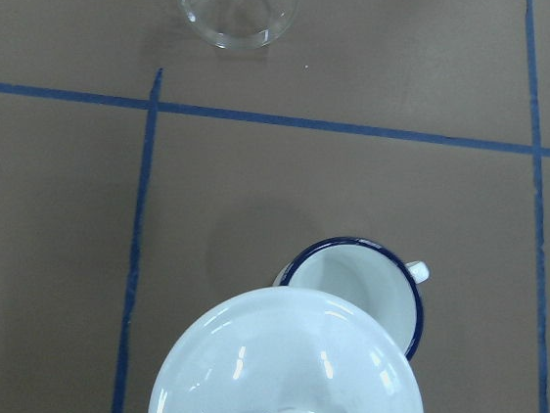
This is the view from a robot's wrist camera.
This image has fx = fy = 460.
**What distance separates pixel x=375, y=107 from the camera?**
Looks like 468 mm.

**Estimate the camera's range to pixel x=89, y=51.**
About 442 mm.

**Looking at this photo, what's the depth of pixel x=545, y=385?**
Roughly 442 mm from the viewpoint.

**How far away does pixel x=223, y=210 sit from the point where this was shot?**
431 mm from the camera.

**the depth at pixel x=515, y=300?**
That's 452 mm.

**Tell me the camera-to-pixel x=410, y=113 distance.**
Approximately 471 mm.

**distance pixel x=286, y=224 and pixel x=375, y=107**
Straight line: 153 mm.

